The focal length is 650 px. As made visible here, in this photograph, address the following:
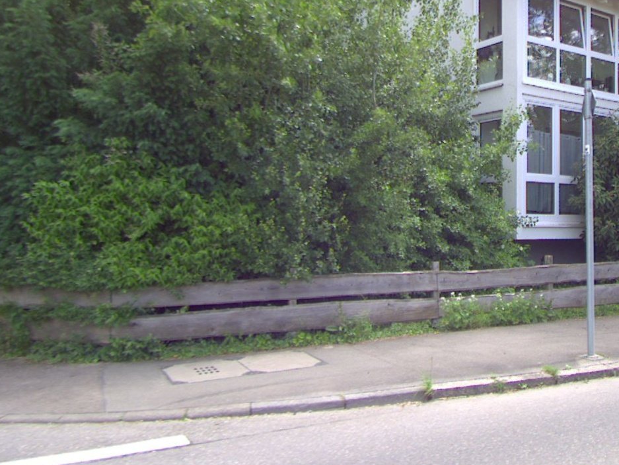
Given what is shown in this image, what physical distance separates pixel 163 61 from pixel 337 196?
2.61m

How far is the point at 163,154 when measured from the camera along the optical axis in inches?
306

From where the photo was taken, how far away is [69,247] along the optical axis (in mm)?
7613

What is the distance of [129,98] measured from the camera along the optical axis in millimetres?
7481

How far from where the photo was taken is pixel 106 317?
744 cm

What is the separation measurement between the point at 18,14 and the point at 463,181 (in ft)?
20.7

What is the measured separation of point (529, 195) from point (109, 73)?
10.2m

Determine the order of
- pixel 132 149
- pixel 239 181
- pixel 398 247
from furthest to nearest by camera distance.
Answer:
pixel 398 247 → pixel 239 181 → pixel 132 149

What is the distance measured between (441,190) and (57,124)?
17.4ft

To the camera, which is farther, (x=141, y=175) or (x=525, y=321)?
(x=525, y=321)

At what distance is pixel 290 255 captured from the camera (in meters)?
8.09

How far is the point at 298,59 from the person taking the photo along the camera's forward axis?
25.1ft

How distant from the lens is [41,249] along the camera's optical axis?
774cm

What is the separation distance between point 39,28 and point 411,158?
4.89m

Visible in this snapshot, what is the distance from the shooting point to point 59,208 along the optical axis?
7605 mm

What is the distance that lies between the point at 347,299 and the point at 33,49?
4.54m

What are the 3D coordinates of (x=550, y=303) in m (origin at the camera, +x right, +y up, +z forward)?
(3.74, -1.07, 9.74)

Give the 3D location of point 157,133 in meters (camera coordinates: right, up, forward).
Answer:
(-1.67, 1.08, 7.63)

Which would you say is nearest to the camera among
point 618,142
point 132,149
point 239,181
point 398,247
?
point 132,149

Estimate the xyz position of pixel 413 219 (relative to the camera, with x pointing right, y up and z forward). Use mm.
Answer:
(1557, 188, 9568)

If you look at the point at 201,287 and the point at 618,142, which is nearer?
the point at 201,287

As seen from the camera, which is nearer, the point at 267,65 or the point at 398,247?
the point at 267,65

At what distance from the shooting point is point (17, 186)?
7773 millimetres
